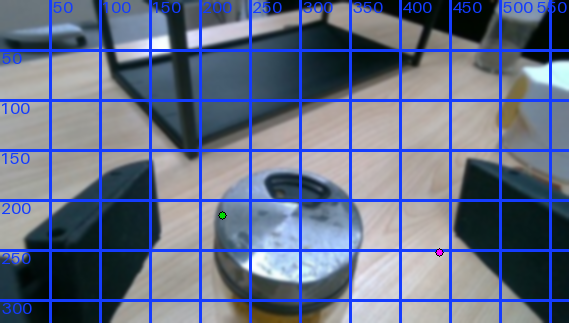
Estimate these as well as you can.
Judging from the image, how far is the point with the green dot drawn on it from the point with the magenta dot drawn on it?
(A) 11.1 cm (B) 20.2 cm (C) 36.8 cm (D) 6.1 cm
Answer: (B)
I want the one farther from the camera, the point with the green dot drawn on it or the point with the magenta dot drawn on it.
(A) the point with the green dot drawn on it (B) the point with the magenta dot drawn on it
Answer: (B)
